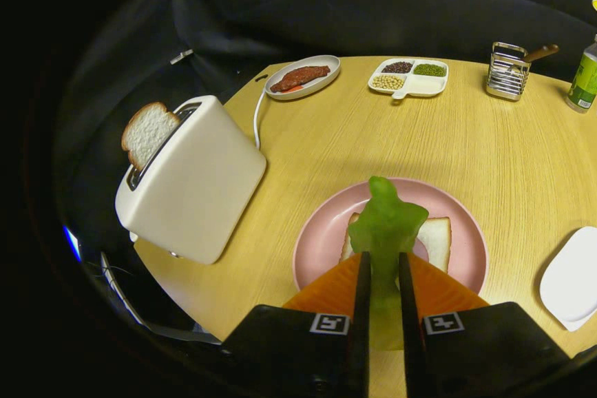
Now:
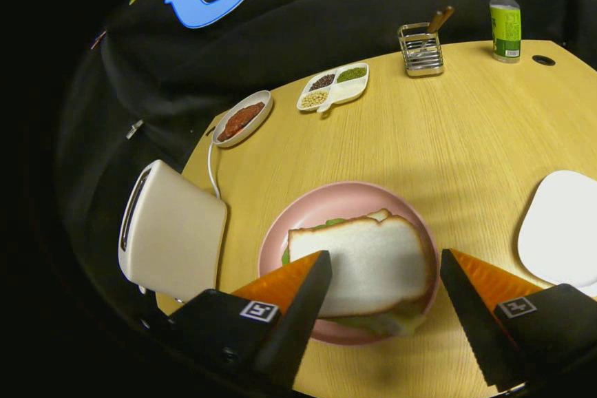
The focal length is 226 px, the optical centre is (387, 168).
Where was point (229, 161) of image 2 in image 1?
[278, 115]
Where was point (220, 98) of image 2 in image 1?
[280, 49]
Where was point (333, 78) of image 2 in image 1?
[410, 67]
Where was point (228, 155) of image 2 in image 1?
[278, 108]
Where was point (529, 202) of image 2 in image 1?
[561, 246]
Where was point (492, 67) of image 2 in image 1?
[562, 110]
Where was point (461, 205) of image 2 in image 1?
[508, 231]
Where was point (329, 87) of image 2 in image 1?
[405, 76]
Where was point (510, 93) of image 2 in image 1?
[572, 141]
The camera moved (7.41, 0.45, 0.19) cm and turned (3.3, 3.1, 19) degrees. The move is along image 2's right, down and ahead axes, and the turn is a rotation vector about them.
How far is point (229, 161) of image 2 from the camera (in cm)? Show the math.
Match in image 1: (278, 115)
Lens distortion: too large to triangulate
Depth by eye ≈ 42.9 cm
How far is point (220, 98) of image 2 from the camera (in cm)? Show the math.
Match in image 1: (280, 49)
Lens distortion: too large to triangulate
Depth by eye ≈ 60.3 cm
